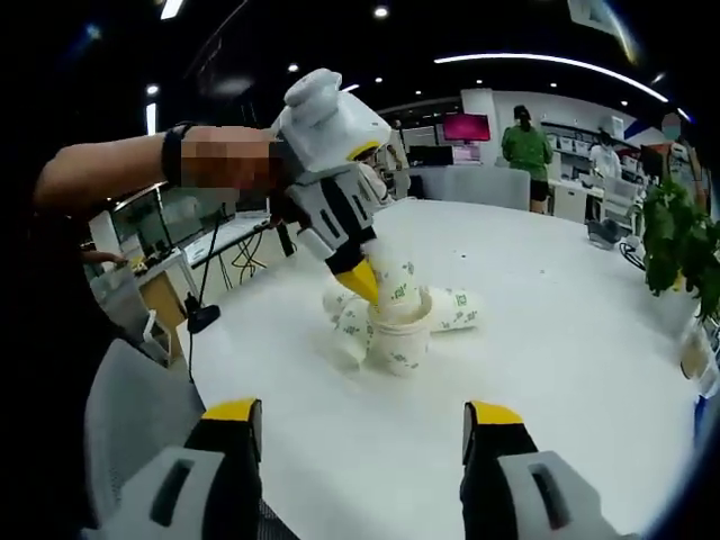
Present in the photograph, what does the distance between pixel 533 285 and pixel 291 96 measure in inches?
20.01

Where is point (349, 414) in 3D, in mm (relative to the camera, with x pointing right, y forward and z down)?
(-13, 254, 153)

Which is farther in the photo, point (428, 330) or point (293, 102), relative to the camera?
point (428, 330)

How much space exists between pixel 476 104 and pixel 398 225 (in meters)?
4.327

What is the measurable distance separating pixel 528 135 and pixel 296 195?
2.280 meters

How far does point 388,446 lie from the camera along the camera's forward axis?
21.1 cm

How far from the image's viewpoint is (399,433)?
22.1cm

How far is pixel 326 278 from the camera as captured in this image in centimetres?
56.8

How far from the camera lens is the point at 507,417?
0.229ft

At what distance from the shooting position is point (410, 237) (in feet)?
2.331

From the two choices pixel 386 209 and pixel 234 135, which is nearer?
pixel 234 135

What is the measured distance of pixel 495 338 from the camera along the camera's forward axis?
31.0 centimetres

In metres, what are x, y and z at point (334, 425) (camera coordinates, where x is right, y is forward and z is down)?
(-0.030, 0.243, 0.163)

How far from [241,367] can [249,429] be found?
1.081 ft

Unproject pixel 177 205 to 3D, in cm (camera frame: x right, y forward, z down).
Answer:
(-412.0, 390.2, -184.5)

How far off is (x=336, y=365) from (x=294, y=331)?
0.124 meters

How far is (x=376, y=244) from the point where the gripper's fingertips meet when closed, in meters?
0.134

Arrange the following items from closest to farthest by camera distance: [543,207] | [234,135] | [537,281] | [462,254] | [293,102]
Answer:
[293,102]
[234,135]
[537,281]
[462,254]
[543,207]

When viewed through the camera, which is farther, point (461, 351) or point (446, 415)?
point (461, 351)

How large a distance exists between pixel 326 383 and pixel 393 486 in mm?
168

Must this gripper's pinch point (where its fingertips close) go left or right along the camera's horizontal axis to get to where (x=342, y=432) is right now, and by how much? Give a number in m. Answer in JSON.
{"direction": "left", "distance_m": 0.032}

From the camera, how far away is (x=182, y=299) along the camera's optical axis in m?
1.881

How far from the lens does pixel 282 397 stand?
0.940 feet

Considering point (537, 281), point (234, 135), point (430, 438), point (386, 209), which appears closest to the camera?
point (234, 135)

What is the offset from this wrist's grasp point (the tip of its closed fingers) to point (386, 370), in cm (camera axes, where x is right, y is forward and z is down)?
(2.4, 17.7, 5.7)

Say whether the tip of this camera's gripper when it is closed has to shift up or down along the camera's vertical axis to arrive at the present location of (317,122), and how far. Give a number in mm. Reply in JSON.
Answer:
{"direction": "up", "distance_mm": 166}

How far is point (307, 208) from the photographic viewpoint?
7.15 inches
